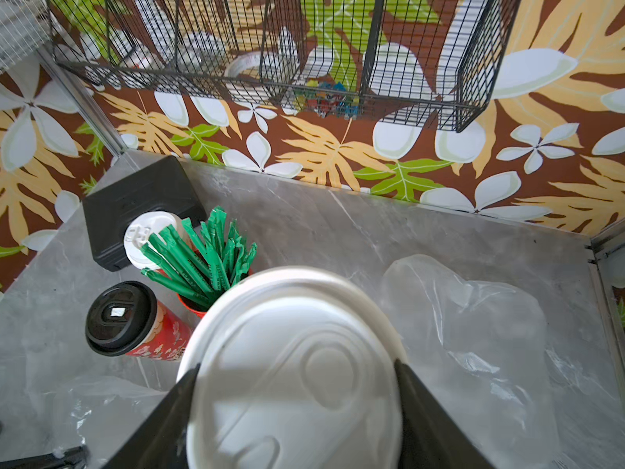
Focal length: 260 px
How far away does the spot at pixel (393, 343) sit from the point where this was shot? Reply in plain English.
I'd say 0.093 meters.
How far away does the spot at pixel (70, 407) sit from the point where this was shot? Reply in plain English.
I'd say 0.409 meters.
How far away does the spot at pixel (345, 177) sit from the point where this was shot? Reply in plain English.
I'd say 0.627 meters.
